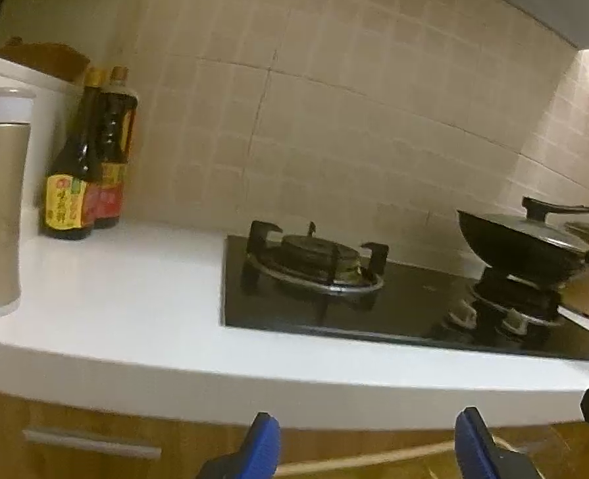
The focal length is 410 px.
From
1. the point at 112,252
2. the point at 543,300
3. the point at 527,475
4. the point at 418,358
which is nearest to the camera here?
the point at 527,475

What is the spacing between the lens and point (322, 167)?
0.885 m

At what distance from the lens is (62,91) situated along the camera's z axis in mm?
590

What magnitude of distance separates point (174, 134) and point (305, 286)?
0.481 meters

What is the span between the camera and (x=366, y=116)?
0.874 m

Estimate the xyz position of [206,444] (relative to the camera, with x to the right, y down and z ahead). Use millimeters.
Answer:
(-85, 176, 323)

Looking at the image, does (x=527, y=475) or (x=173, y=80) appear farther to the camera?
(x=173, y=80)

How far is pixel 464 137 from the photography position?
0.918 metres

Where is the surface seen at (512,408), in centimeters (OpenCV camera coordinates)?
(23.6, 17.9, 36.6)

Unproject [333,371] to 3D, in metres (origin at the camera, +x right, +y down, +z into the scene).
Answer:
(0.033, 0.115, 0.339)

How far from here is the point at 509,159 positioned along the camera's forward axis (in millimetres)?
947

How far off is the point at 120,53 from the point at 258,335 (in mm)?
720

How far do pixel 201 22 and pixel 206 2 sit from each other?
0.049 metres

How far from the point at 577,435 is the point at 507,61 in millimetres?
901

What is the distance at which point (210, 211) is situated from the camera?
86.6cm

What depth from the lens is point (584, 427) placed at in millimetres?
424

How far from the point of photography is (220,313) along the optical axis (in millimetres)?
419

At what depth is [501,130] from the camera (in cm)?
92.7

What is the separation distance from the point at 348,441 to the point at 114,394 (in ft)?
0.711

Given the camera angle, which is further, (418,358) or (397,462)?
(418,358)

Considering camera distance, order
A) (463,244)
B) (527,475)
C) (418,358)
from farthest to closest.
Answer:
(463,244), (418,358), (527,475)

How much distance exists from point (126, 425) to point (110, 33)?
0.782 meters

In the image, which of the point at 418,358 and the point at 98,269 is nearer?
the point at 418,358
